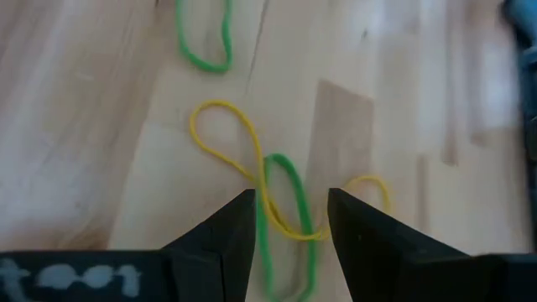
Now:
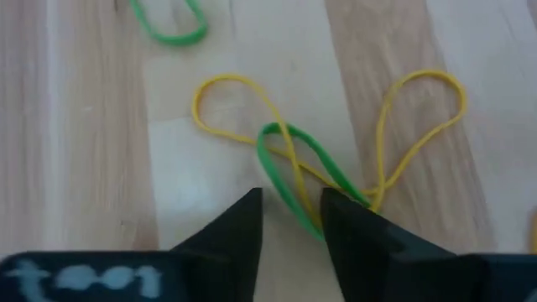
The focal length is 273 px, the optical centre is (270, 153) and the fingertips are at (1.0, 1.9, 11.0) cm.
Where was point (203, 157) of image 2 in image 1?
[186, 167]
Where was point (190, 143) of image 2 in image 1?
[178, 151]
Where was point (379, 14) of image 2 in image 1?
[345, 119]
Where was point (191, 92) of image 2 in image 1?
[196, 105]
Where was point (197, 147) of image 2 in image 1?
[184, 156]
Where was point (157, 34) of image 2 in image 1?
[186, 49]
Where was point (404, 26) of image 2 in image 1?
[355, 137]
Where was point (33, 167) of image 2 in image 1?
out of view
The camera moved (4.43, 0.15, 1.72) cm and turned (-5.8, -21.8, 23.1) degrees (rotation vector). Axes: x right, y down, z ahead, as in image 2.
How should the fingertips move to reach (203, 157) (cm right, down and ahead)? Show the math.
Match in image 1: (186, 167)
Lens distortion: small
Corrected for the turn = (186, 167) rotated by (5.8, 21.8, -23.1) degrees = (296, 150)
Parallax in x = 296 - 203 = 93 px
Pixels from centre = 296 - 270 = 26 px
Depth = (focal length × move right - pixels from centre × move ahead) / parallax = (273 × 4.43 - 26 × 1.72) / 93 = (1209.39 - 44.72) / 93 = 1164.67 / 93 = 12.5 cm
Right of the camera = (x - centre x) × depth / focal length = (203 - 270) × 12.5 / 273 = -3.1 cm
Down from the camera = (y - centre y) × depth / focal length = (157 - 153) × 12.5 / 273 = 0.2 cm
From the fingertips = (right, down, depth) - fingertips = (-3.1, 0.2, 12.5) - (1.0, 1.9, 11.0) = (-4.1, -1.7, 1.5) cm
Would the fingertips close on that exact spot? no
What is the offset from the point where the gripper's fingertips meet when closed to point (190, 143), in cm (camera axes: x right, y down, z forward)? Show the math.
Match in image 1: (178, 151)
Lens distortion: small
Corrected for the turn = (178, 151) rotated by (5.8, 21.8, -23.1) degrees = (283, 139)
Parallax in x = 283 - 190 = 93 px
Pixels from centre = 283 - 270 = 13 px
Depth = (focal length × move right - pixels from centre × move ahead) / parallax = (273 × 4.43 - 13 × 1.72) / 93 = (1209.39 - 22.36) / 93 = 1187.03 / 93 = 12.8 cm
Right of the camera = (x - centre x) × depth / focal length = (190 - 270) × 12.8 / 273 = -3.8 cm
Down from the camera = (y - centre y) × depth / focal length = (143 - 153) × 12.8 / 273 = -0.5 cm
From the fingertips = (right, down, depth) - fingertips = (-3.8, -0.5, 12.8) - (1.0, 1.9, 11.0) = (-4.8, -2.4, 1.8) cm
Would the fingertips close on that exact spot? no
